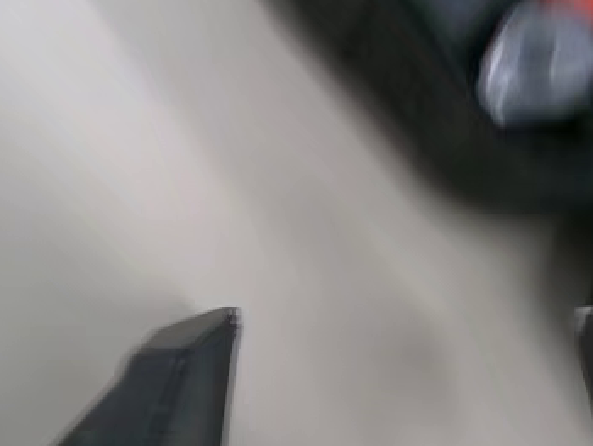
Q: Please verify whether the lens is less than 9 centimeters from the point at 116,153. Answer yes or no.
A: No.
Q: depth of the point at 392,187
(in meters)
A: I'd say 0.143 meters.
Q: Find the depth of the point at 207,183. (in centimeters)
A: Roughly 13.1 centimeters.
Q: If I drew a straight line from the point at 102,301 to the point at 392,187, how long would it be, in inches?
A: About 2.5 inches.
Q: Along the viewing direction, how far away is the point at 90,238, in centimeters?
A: Its depth is about 11.8 centimeters.
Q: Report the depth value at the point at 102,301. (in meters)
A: That's 0.113 meters.
